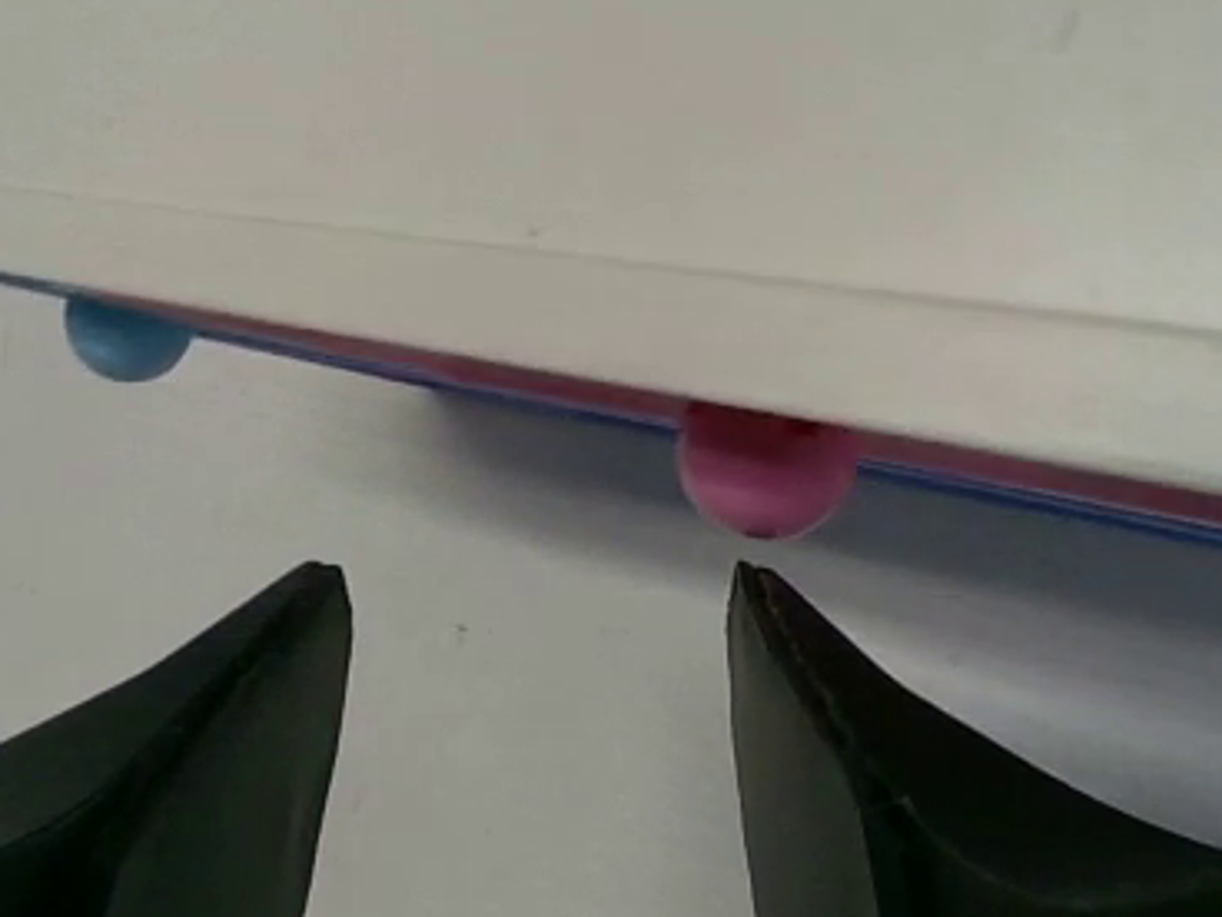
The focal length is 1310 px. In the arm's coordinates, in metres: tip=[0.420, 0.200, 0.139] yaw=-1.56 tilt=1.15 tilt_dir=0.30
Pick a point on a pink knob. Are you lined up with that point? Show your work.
Pink knob: at (762, 470)
Where the gripper would land if lowered vertically: (907, 638)
Gap right in the picture: about 0.030 m (measured in the arm's xy plane; from this camera angle, the point appears left of the landing spot)
Gap up in the picture: about 0.012 m
Picture right, in the arm's axes = (cos(yaw), sin(yaw)) = (cos(-1.56), sin(-1.56)) = (0.011, -1.000)
Picture up, in the arm's axes = (-sin(yaw), cos(yaw)) = (1.000, 0.011)
Move = gap right * picture right + gap up * picture up = 0.030 * (0.011, -1.000) + 0.012 * (1.000, 0.011) = (0.012, -0.030) m
Target = tip + move = (0.420, 0.200) + (0.012, -0.030) = (0.432, 0.170) m
Distance to move = sqrt(0.012^2 + (-0.030)^2) = 0.032 m
Lined up (within 0.02 m)? 0.032 >= 0.02, so no
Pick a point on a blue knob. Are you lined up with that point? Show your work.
Blue knob: at (124, 337)
Where the gripper would land if lowered vertically: (907, 638)
Gap right in the picture: about -0.075 m
Gap up in the picture: about 0.042 m
Picture right, in the arm's axes = (cos(yaw), sin(yaw)) = (cos(-1.56), sin(-1.56)) = (0.011, -1.000)
Picture up, in the arm's axes = (-sin(yaw), cos(yaw)) = (1.000, 0.011)
Move = gap right * picture right + gap up * picture up = -0.075 * (0.011, -1.000) + 0.042 * (1.000, 0.011) = (0.041, 0.075) m
Target = tip + move = (0.420, 0.200) + (0.041, 0.075) = (0.461, 0.275) m
Distance to move = sqrt(0.041^2 + 0.075^2) = 0.085 m
Lined up (within 0.02 m)? 0.085 >= 0.02, so no
